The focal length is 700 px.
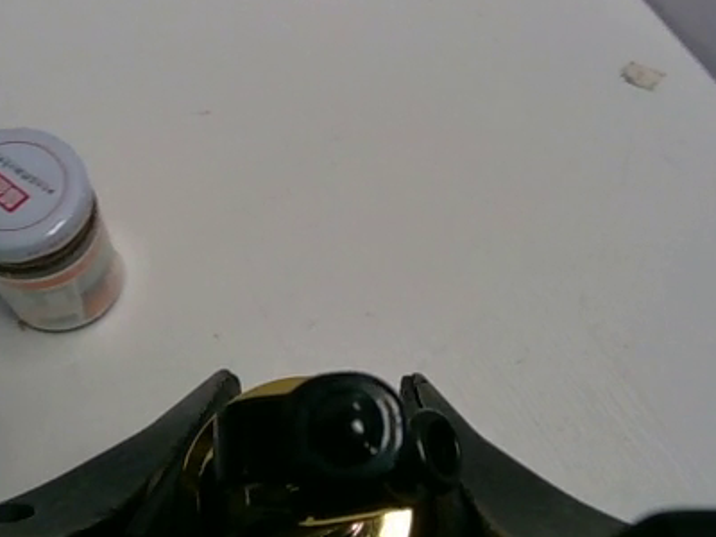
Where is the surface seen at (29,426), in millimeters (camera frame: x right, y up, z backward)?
(-164, -79, -342)

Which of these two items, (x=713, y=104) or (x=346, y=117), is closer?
(x=346, y=117)

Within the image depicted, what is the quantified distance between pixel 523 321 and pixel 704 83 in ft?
0.822

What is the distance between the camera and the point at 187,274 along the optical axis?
392mm

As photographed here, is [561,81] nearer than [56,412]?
No

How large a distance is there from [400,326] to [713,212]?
0.762 ft

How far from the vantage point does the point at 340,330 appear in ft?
1.280

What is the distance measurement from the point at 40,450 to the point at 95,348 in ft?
0.191

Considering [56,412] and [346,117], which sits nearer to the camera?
[56,412]

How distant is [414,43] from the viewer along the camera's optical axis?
0.493 m

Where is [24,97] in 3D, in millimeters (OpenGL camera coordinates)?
(-204, 104, -429)

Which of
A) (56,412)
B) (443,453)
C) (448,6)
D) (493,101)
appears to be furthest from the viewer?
(448,6)

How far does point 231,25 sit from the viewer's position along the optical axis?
477mm

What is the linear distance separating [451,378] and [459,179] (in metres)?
0.132

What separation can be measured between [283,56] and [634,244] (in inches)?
10.14

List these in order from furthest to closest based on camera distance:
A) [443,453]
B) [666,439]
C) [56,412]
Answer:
[666,439], [56,412], [443,453]

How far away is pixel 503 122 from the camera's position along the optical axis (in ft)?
1.552

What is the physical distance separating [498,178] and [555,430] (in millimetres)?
164

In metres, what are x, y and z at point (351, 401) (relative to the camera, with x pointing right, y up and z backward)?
(-0.001, -0.018, -0.096)

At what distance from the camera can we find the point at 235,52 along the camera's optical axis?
46.7cm

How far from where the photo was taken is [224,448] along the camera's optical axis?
101 millimetres

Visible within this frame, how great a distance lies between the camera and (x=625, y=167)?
471 millimetres

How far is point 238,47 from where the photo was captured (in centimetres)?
47.0
